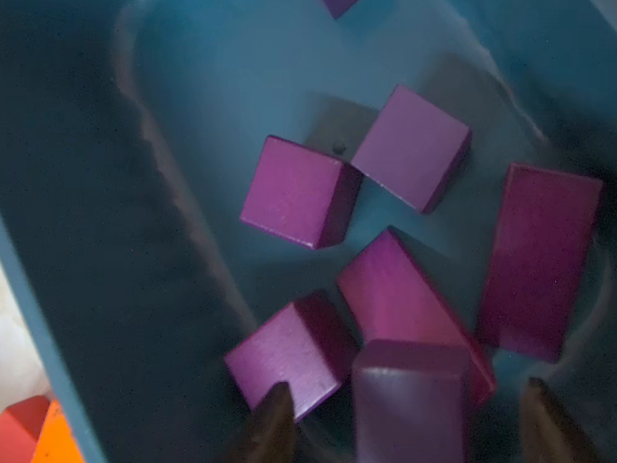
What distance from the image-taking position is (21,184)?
0.141m

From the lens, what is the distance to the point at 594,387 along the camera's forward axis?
12.2 centimetres

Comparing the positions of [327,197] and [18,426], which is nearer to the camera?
[327,197]

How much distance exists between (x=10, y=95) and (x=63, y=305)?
0.071 meters

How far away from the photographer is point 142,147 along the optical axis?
0.628ft

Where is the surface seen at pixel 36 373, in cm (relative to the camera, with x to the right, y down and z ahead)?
(-11.1, 5.3, 21.7)

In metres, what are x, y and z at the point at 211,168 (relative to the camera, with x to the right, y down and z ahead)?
(-0.039, -0.026, 0.187)

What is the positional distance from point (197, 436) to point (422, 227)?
0.094 metres

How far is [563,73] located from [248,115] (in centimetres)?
12.5

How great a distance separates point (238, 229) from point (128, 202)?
39 mm

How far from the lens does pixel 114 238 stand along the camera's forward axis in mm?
156

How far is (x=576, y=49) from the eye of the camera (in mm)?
97

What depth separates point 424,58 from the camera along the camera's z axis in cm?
15.5

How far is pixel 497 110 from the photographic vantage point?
5.69 inches

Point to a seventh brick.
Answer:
(411,427)

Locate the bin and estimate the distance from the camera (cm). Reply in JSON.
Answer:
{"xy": [19, 131], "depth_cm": 15.0}

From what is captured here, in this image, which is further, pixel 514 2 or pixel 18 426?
pixel 18 426

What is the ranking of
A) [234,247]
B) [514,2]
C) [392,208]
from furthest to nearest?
1. [234,247]
2. [392,208]
3. [514,2]

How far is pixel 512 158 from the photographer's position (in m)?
0.143
